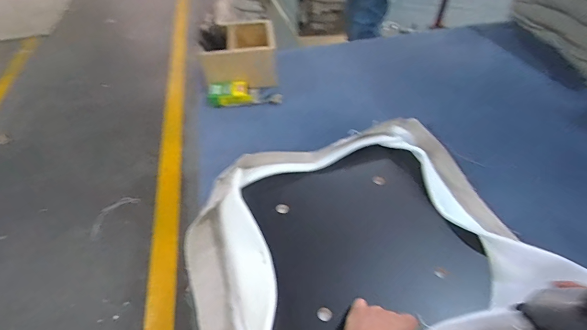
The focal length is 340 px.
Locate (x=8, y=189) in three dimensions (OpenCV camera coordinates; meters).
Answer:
(-1.512, 0.130, 1.727)

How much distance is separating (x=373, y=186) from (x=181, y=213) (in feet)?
3.882

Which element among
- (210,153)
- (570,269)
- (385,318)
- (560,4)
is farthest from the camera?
(560,4)

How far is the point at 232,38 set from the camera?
43.05 inches

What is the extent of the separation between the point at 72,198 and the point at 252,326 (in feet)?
5.578

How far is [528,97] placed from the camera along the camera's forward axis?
1.118m

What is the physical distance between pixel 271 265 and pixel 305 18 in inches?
89.09

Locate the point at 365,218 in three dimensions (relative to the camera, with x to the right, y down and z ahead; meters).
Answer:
(0.160, 0.121, 0.772)

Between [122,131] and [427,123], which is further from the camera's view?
[122,131]

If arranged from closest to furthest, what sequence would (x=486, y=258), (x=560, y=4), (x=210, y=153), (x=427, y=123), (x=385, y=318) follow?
(x=385, y=318) < (x=486, y=258) < (x=210, y=153) < (x=560, y=4) < (x=427, y=123)

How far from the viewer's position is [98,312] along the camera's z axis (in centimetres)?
137.7

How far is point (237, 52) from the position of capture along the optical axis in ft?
3.211

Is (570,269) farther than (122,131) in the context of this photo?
No

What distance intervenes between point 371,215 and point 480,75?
72.8cm

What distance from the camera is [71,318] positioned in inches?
53.16

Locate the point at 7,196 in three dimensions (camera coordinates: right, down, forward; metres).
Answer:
(-1.489, 0.165, 1.695)

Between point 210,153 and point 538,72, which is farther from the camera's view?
point 538,72

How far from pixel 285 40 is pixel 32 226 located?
5.131ft

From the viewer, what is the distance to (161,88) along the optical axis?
2.444 m

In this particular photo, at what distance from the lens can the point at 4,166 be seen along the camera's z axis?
190.0 centimetres

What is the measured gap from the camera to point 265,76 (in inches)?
40.94

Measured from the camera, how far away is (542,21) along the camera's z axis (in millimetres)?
1148

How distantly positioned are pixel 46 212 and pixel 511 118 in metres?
2.126
